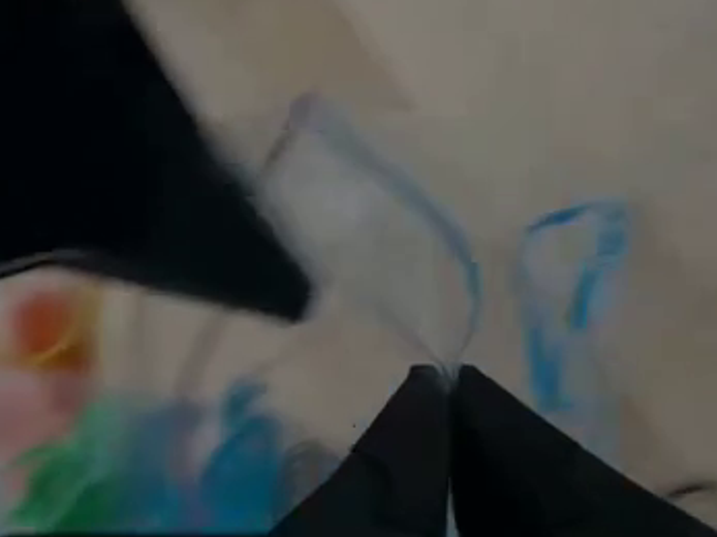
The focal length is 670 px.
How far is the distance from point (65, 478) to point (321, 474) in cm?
12.8

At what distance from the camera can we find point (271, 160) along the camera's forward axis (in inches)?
12.13

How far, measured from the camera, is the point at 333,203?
0.956 feet

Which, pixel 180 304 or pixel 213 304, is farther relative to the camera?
pixel 180 304

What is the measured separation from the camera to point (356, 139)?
0.29 meters

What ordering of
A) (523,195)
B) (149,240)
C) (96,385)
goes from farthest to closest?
(96,385) > (523,195) > (149,240)

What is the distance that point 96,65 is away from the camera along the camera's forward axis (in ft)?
0.38

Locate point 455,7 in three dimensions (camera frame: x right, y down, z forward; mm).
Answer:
(39, -103, 263)

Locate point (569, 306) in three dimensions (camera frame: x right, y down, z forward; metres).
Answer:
(0.077, 0.014, 0.241)

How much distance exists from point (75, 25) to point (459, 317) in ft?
0.61

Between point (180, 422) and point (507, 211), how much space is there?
0.19m

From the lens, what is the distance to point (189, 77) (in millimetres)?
334

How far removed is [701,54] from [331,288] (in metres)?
0.17

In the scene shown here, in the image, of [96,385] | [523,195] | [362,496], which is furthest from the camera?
[96,385]

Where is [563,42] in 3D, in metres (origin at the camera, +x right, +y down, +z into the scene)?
(0.075, -0.083, 0.243)

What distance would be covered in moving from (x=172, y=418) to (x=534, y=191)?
20.8 cm

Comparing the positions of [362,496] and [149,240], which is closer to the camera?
[362,496]

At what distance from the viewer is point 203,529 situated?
0.31m

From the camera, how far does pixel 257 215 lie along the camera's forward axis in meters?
0.14

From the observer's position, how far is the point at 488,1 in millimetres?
257

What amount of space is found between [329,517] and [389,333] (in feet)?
0.71

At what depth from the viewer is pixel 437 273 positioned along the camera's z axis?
0.27m

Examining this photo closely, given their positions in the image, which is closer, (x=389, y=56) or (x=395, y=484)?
(x=395, y=484)
